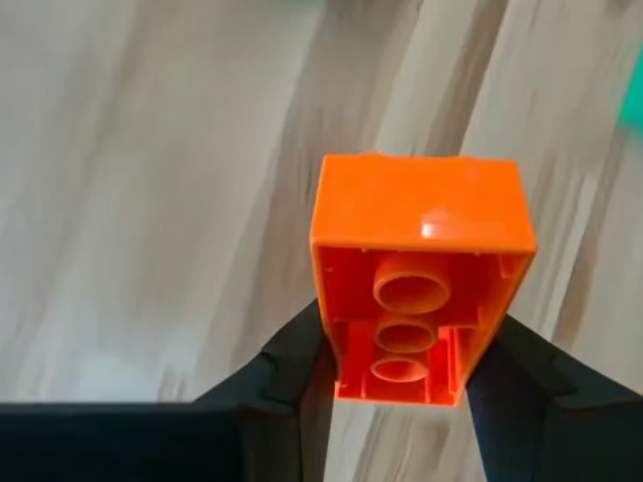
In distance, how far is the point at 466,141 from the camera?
21.9cm

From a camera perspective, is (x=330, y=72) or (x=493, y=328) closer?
(x=493, y=328)

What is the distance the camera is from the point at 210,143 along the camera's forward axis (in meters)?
0.196

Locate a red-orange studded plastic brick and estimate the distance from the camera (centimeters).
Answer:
[417, 275], 6.5 centimeters

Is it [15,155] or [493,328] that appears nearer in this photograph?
[493,328]

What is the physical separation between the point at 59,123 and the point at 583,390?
203 millimetres

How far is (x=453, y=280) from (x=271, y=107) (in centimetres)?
15.1

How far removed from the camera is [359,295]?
2.99 inches

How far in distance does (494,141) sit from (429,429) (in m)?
0.154

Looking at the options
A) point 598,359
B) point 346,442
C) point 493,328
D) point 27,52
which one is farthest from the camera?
point 598,359

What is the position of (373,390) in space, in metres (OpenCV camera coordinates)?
(0.013, 0.036, 0.104)

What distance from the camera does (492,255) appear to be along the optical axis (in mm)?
65

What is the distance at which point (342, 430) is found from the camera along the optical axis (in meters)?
0.210

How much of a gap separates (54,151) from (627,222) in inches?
11.56

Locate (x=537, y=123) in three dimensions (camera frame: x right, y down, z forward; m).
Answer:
(0.118, -0.064, 0.226)

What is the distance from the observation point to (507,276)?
0.062m

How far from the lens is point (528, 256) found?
0.058 meters

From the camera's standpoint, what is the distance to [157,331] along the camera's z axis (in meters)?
0.194
